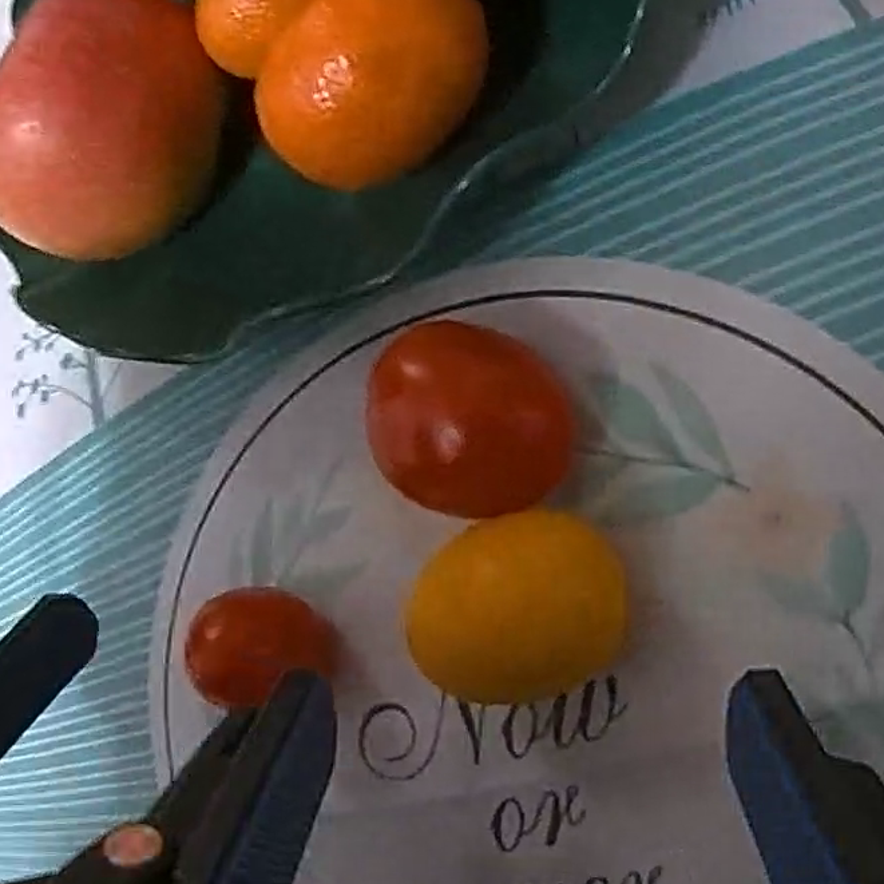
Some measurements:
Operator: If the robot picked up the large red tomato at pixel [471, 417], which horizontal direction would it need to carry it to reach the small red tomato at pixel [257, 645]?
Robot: Left
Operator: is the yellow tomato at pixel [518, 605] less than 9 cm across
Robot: Yes
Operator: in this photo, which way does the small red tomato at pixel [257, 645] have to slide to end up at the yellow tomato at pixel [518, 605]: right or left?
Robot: Right
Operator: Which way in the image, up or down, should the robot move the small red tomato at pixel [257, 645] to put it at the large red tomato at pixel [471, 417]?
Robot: Up
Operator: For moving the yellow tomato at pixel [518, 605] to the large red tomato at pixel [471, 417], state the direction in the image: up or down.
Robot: Up
